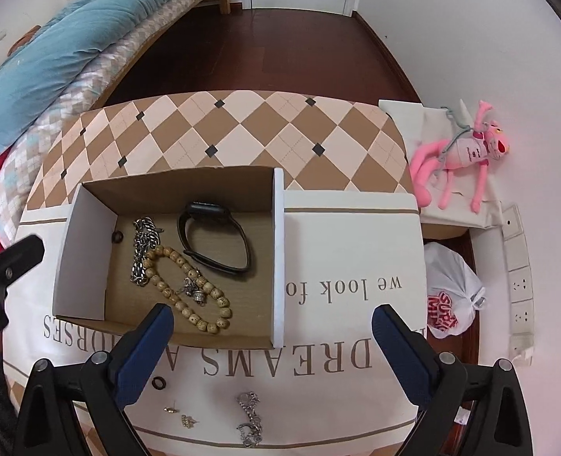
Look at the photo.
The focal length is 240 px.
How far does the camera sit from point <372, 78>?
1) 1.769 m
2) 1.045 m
2
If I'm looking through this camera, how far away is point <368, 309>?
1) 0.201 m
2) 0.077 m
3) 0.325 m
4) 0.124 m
1
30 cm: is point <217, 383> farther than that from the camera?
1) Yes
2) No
2
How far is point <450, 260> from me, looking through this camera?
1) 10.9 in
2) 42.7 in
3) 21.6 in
3
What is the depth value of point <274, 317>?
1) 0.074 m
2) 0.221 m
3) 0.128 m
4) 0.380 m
3
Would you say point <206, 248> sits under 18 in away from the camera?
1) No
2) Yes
2
